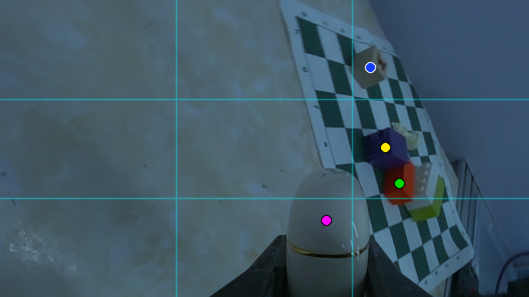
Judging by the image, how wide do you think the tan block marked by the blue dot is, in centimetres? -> 4.3 cm
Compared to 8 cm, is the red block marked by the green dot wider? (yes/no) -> No
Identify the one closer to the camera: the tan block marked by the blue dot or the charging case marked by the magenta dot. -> The charging case
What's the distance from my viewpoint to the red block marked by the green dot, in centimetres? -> 44.3 cm
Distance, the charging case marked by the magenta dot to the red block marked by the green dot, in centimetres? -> 35.0 cm
